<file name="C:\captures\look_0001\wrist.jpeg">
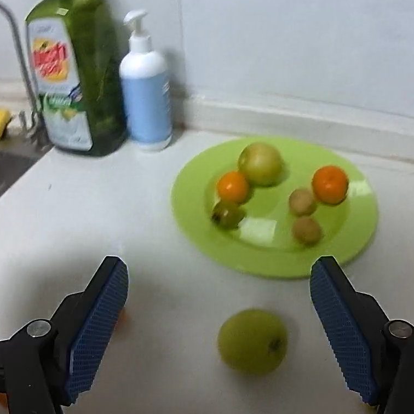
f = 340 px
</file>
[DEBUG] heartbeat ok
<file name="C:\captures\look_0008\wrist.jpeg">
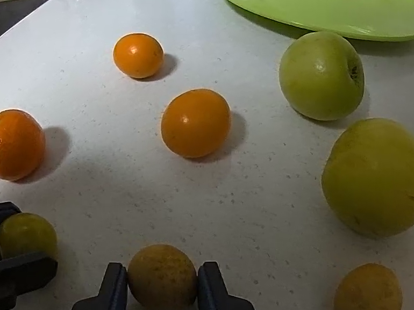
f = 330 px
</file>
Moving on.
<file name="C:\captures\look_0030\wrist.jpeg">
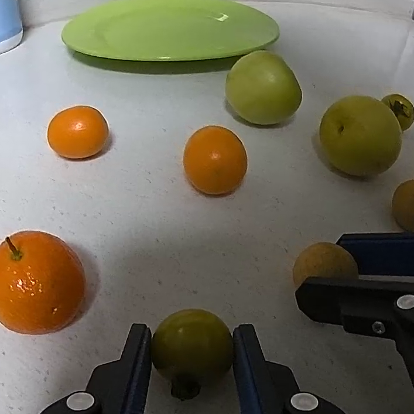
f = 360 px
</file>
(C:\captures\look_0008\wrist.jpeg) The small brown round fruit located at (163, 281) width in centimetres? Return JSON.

{"value_cm": 2.8}

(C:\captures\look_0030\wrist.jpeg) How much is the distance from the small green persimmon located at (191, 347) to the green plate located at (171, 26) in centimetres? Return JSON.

{"value_cm": 35.6}

